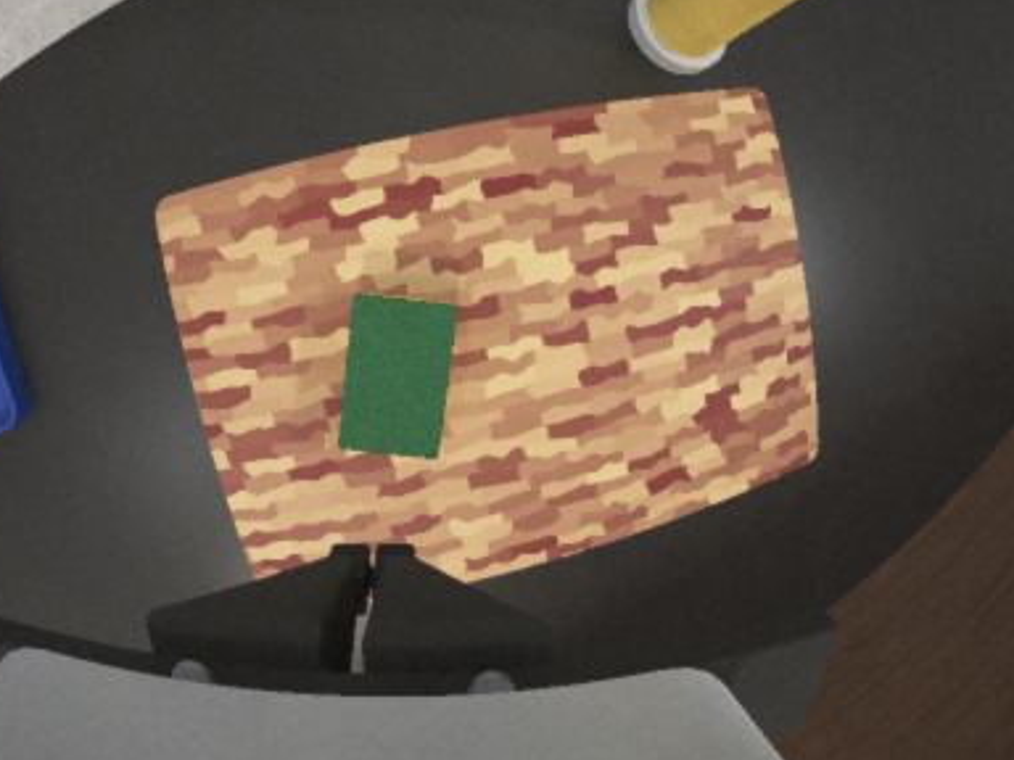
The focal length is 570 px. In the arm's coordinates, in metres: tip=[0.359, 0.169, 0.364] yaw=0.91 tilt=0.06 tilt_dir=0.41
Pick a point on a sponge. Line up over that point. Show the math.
Sponge: at (397, 376)
Going straight down, the gripper lands at: (383, 360)
Offset right in the image: about 0.009 m
Offset up in the image: about -0.011 m
Image right, in the arm's axes = (cos(yaw), sin(yaw)) = (cos(0.91), sin(0.91)) = (0.614, 0.790)
Image up, in the arm's axes = (-sin(yaw), cos(yaw)) = (-0.790, 0.614)
Move = offset right * image right + offset up * image up = 0.009 * (0.614, 0.790) + (-0.011) * (-0.790, 0.614) = (0.014, 0.000) m
Goal = tip + move = (0.359, 0.169) + (0.014, 0.000) = (0.373, 0.169) m
Distance to move = sqrt(0.014^2 + 0.000^2) = 0.014 m
Lined up before the move (within 0.02 m)? 0.014 < 0.02, so yes
